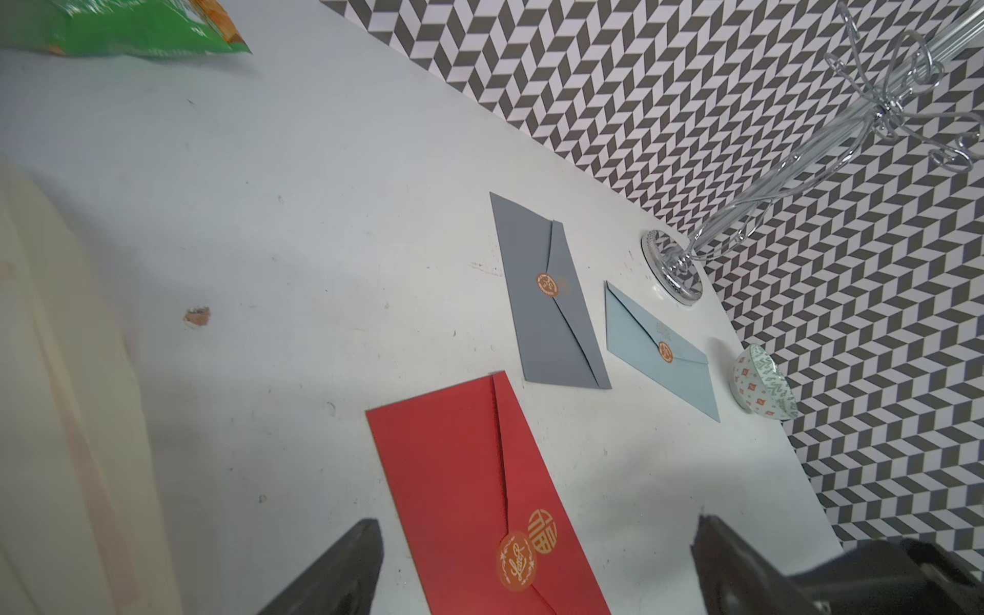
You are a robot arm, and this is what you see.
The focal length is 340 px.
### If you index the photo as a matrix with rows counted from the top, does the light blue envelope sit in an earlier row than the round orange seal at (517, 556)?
Yes.

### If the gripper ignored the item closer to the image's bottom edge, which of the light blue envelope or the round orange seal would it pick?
The light blue envelope.

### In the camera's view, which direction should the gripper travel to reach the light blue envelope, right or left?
Right.

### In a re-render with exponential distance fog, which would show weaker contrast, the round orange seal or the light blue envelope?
The light blue envelope.

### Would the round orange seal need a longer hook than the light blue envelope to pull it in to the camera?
No.

